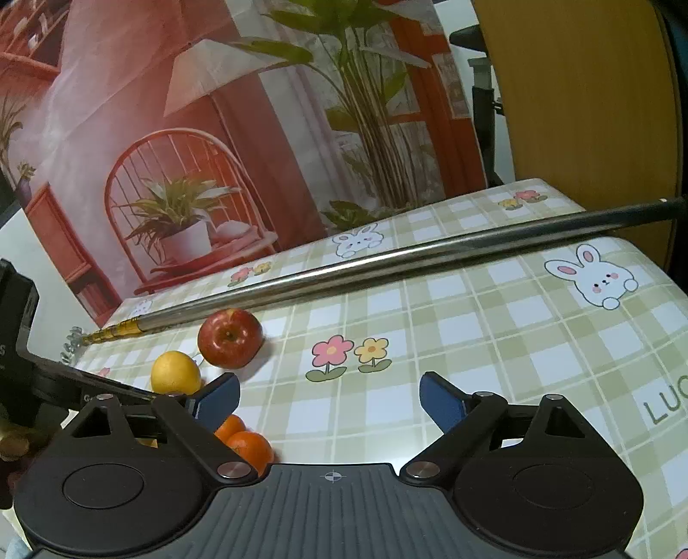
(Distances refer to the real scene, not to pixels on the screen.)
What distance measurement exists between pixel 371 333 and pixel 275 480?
0.817ft

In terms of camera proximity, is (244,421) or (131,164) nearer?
(244,421)

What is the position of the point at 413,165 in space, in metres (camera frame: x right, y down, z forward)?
(0.169, -0.286, 0.624)

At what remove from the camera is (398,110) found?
0.558m

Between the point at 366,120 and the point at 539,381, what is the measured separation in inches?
22.67

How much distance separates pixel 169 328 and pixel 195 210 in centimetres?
34.9

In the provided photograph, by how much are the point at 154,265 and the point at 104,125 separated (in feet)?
1.331

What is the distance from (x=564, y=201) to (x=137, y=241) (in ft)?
3.021

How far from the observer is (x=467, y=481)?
0.160 ft

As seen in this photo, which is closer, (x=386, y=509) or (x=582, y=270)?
(x=386, y=509)

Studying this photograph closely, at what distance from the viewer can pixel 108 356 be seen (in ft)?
1.528

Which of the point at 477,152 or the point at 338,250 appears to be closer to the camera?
the point at 338,250

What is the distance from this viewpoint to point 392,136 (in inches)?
23.29

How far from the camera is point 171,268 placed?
775mm

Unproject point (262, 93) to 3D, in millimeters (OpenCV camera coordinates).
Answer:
(-142, -416, 536)

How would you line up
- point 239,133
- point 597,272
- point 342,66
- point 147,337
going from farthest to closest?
point 239,133, point 342,66, point 147,337, point 597,272

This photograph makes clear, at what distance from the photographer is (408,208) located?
679 millimetres

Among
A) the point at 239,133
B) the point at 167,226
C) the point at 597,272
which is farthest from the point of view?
the point at 167,226

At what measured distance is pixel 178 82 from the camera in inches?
19.71

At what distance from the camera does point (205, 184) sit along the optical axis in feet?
2.130

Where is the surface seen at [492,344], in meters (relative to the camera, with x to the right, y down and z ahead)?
(0.127, 0.034, 0.234)

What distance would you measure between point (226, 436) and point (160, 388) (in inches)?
4.05

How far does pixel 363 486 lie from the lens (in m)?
0.053
